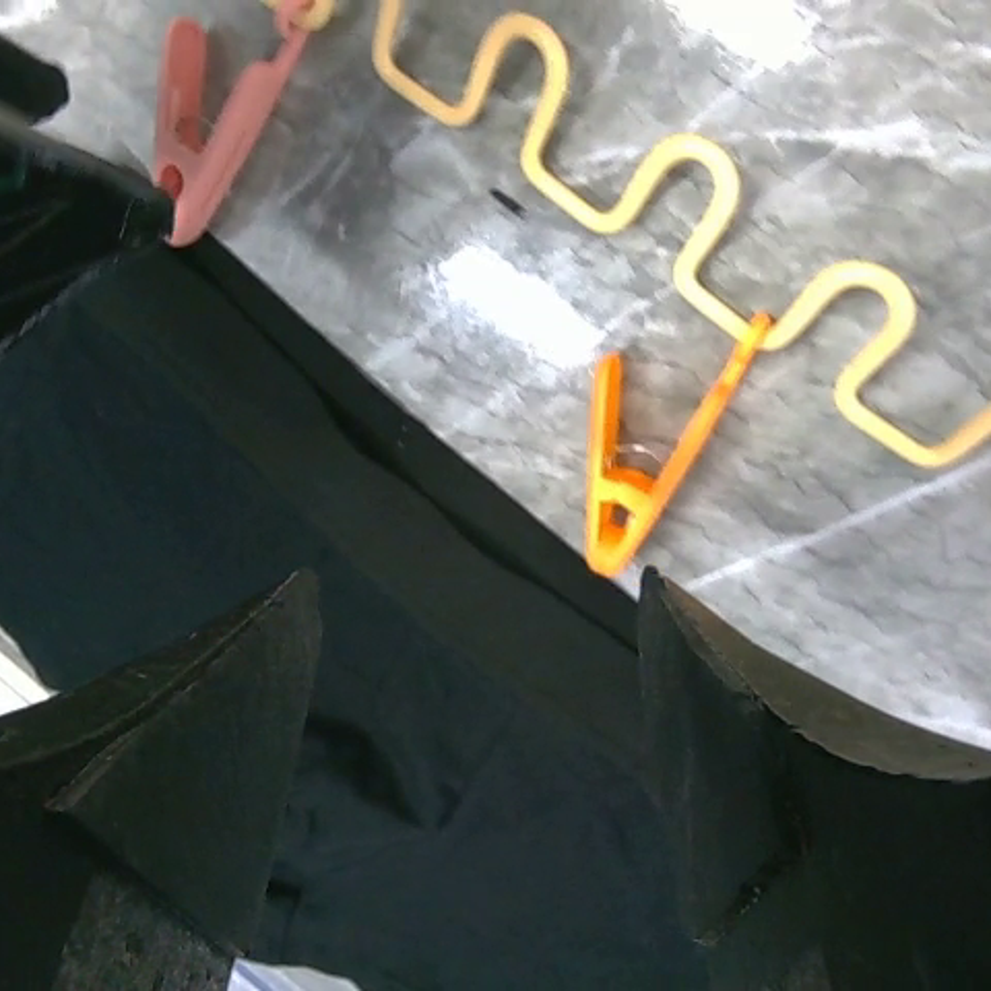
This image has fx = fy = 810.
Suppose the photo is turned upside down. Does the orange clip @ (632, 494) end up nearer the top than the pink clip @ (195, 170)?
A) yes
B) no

A

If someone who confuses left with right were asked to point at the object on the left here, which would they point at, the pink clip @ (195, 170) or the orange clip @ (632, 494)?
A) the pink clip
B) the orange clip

B

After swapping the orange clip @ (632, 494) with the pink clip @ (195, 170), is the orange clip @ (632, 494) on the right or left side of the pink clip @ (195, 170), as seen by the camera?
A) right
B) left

B

